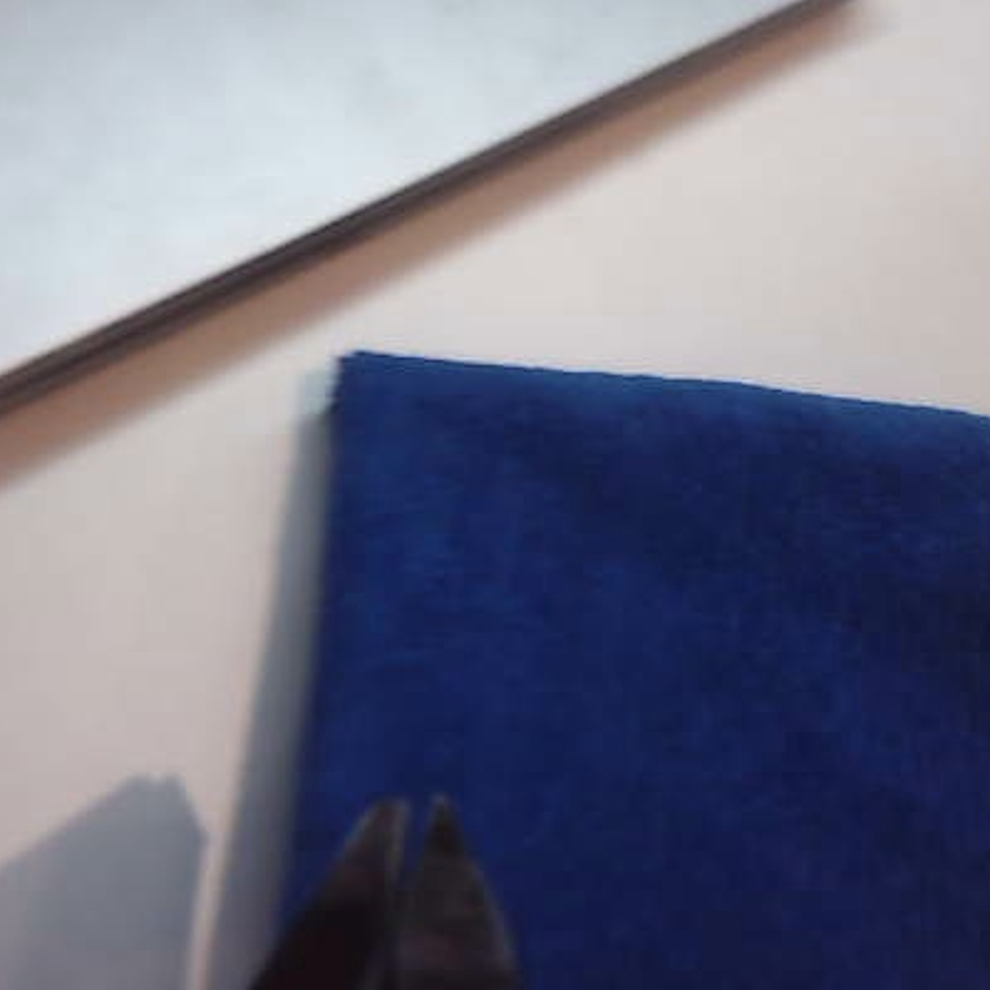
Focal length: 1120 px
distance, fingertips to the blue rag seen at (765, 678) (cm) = 11
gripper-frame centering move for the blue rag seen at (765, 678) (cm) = 5 right and 5 down
